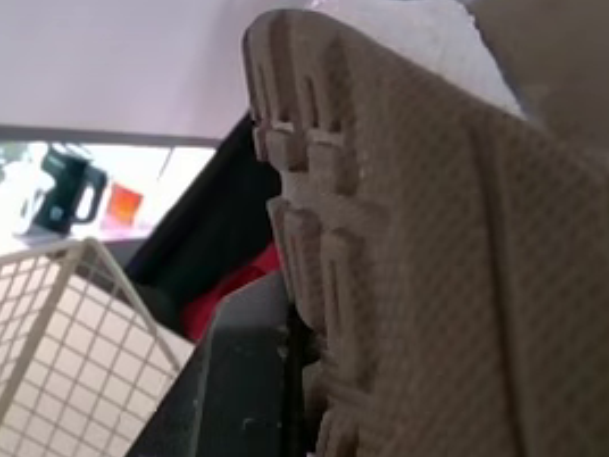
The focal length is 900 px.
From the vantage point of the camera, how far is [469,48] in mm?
72

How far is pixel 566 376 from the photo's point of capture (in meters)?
0.057

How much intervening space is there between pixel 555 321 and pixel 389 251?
0.041 feet

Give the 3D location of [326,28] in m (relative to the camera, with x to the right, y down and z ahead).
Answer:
(0.002, -0.016, 0.071)

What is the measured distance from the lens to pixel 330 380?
0.224 ft

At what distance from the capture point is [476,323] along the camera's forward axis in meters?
0.061

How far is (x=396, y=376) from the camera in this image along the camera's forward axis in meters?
0.063

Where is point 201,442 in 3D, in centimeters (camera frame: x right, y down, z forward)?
(-0.8, 1.6, 6.8)

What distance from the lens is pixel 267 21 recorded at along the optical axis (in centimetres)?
8.1

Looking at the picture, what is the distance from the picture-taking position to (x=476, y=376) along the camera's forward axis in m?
0.060

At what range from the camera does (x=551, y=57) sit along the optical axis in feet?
0.238

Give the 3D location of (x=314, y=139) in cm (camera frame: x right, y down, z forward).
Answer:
(0.1, -0.7, 7.3)

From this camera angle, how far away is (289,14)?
0.076m
